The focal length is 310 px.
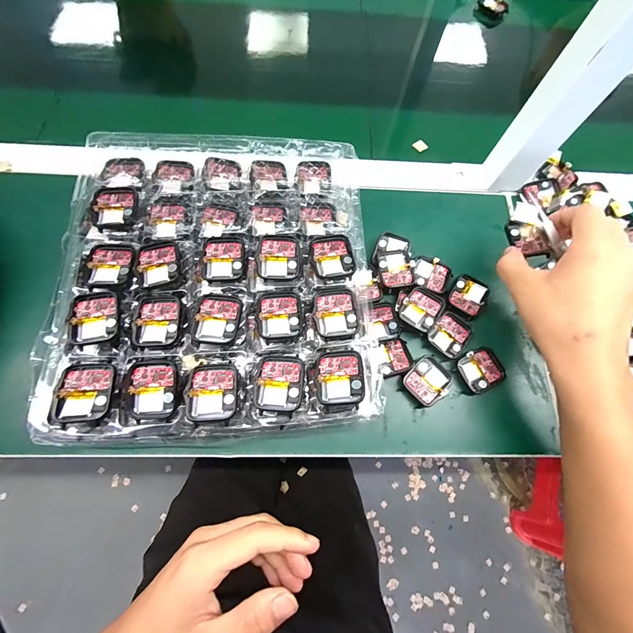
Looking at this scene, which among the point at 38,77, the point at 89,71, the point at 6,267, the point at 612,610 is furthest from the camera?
the point at 89,71

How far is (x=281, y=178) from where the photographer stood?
32.9 centimetres

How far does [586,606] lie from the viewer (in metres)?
0.234

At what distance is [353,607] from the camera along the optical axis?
379 millimetres

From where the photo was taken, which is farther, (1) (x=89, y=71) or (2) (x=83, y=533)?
(2) (x=83, y=533)

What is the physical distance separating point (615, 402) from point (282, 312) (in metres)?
0.258

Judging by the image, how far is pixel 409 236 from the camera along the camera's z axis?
0.353 meters

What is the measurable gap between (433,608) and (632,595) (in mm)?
870

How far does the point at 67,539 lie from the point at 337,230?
3.596ft

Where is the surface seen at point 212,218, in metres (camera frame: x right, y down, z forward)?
(-0.100, -0.095, 0.301)

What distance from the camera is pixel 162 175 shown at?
0.311 m

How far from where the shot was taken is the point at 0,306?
0.980 ft

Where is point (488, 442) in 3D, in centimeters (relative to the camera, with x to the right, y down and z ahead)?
(16.3, 12.0, 29.6)

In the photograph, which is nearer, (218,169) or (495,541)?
(218,169)

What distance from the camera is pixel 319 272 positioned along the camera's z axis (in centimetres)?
27.4

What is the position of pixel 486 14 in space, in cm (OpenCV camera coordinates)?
(27.8, -49.4, 50.8)

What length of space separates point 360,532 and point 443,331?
1.067ft

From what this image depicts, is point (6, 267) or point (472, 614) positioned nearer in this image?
point (6, 267)

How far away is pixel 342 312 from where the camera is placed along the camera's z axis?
0.271m

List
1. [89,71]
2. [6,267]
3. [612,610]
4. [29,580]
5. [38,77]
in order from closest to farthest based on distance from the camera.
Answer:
[612,610] → [6,267] → [38,77] → [89,71] → [29,580]

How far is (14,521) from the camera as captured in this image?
2.745 ft

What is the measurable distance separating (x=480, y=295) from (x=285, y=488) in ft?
1.474

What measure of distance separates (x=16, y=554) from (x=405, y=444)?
1.139m
